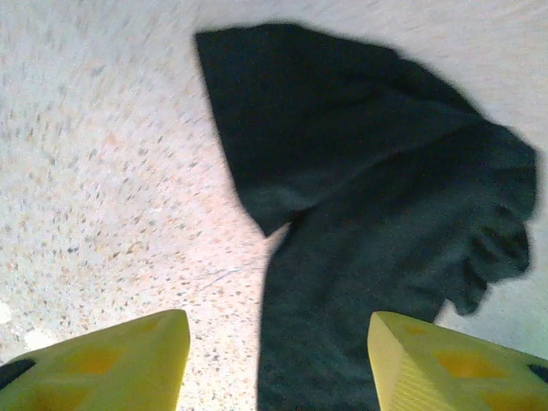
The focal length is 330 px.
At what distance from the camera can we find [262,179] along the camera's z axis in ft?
0.847

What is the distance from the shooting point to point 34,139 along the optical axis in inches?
8.18

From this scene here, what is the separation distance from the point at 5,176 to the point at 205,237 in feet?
0.429

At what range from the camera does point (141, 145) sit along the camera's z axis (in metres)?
0.231

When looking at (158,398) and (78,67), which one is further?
(78,67)

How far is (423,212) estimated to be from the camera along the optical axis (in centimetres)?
23.3

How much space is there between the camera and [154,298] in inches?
9.38

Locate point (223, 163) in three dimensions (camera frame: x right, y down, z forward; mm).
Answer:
(-39, -31, 254)

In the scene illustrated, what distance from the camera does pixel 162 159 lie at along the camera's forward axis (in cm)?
23.7

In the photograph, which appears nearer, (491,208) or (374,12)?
(491,208)

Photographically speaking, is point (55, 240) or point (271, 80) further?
point (271, 80)

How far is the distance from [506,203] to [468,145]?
2.23 inches

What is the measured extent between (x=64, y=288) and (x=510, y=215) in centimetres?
32.8

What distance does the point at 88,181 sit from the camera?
219 millimetres

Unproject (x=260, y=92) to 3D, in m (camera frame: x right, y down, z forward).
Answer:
(-0.010, -0.088, 0.262)

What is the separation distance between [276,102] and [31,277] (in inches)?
8.31

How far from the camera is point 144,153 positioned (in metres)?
0.232
